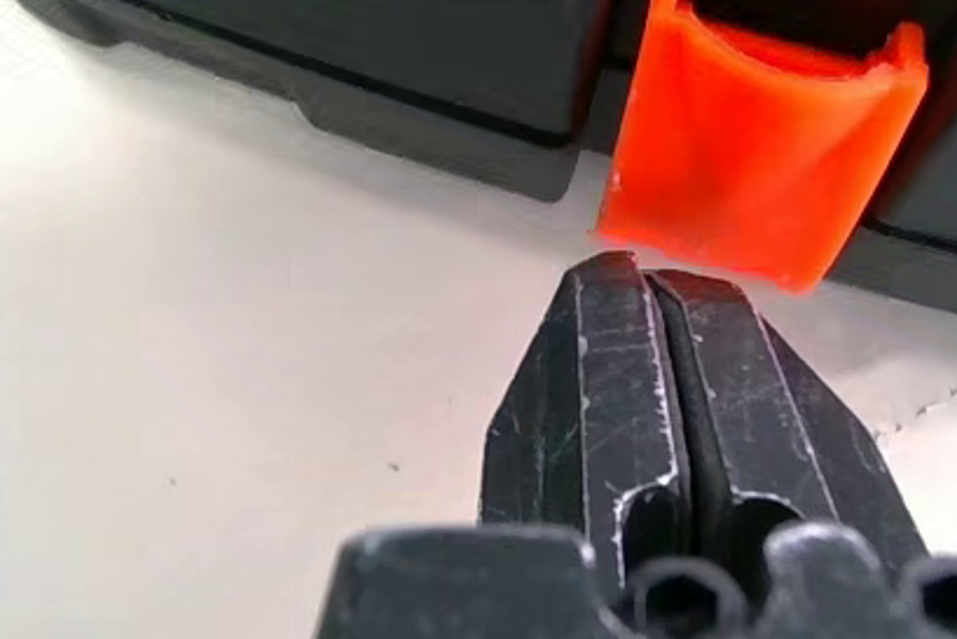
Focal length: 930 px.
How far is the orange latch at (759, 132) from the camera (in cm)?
9.4
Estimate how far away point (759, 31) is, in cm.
9.5
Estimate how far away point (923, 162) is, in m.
0.095
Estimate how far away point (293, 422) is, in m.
0.124
